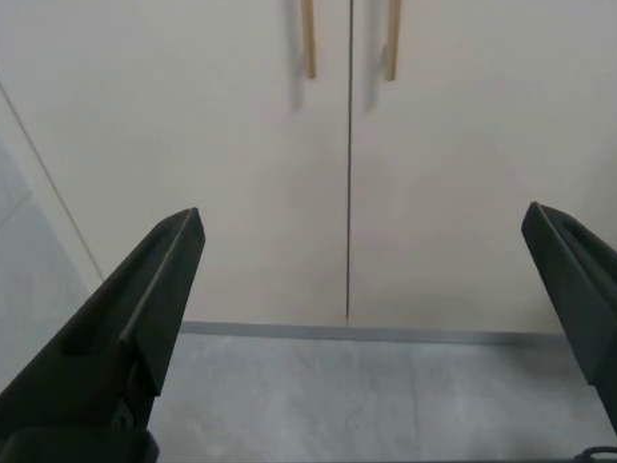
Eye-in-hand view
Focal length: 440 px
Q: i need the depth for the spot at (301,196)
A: Looks like 21.7in.
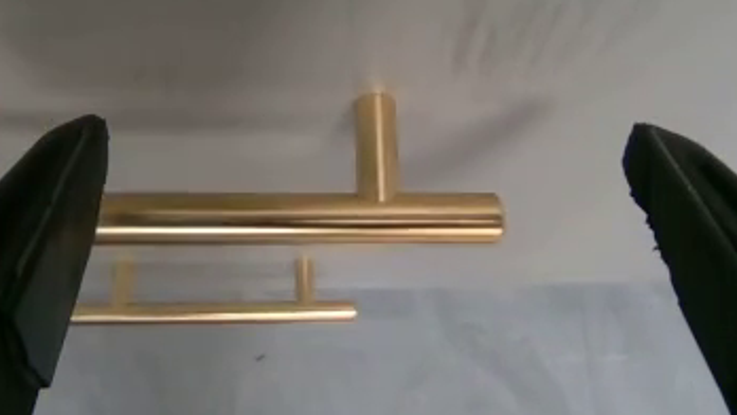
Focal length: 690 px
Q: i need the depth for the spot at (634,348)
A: Looks like 24.0in.
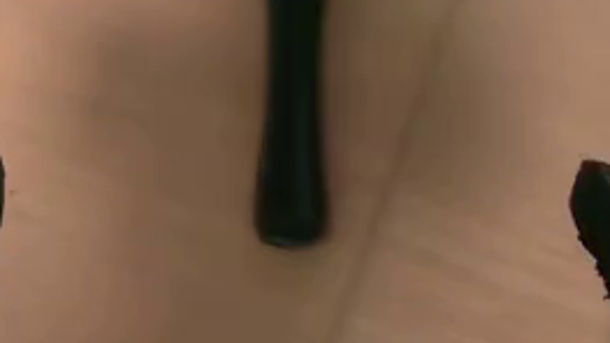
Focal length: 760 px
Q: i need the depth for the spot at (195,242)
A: Looks like 9.0in.
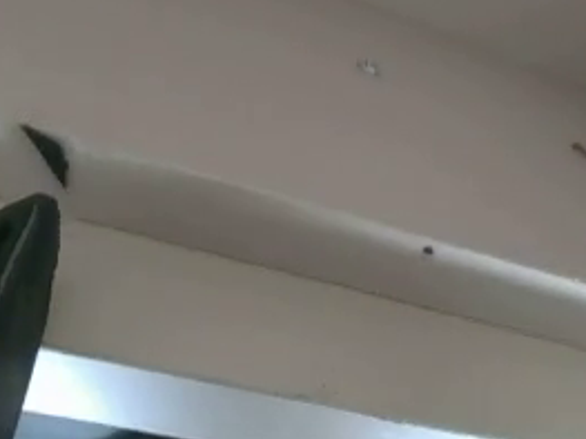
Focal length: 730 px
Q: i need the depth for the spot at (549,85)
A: Looks like 10.4in.
